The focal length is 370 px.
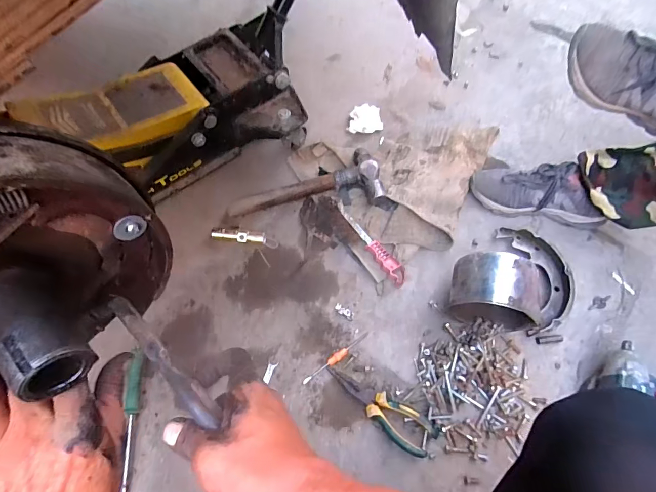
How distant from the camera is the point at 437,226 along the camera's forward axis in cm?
69.6

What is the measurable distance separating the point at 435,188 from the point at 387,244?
0.461 feet

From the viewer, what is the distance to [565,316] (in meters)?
0.62

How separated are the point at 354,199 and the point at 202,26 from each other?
706mm

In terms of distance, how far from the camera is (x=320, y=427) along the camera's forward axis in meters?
0.60

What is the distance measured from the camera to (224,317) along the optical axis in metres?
0.68

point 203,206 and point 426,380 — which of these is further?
point 203,206

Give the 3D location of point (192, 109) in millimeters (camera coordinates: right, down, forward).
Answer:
(-245, -246, 672)

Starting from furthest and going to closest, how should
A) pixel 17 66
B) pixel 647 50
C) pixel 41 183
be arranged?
pixel 647 50 → pixel 17 66 → pixel 41 183

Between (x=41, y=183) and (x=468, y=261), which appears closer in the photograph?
(x=41, y=183)

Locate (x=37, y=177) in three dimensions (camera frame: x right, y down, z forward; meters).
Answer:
(-0.162, -0.038, 0.208)

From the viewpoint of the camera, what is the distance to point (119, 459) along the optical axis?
27.5cm

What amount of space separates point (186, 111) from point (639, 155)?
76.6cm

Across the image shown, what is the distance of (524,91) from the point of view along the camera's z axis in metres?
0.91

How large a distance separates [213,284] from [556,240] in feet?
2.17

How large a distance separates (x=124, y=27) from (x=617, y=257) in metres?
1.27

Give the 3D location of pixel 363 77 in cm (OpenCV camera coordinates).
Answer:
(8.5, -40.2, 89.0)

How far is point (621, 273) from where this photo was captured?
697 mm

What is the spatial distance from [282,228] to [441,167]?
0.34 metres

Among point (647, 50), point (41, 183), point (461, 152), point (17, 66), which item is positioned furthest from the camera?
point (461, 152)

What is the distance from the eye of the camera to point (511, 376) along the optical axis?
1.996 ft

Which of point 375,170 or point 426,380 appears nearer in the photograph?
point 426,380

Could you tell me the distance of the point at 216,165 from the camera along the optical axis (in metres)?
0.78
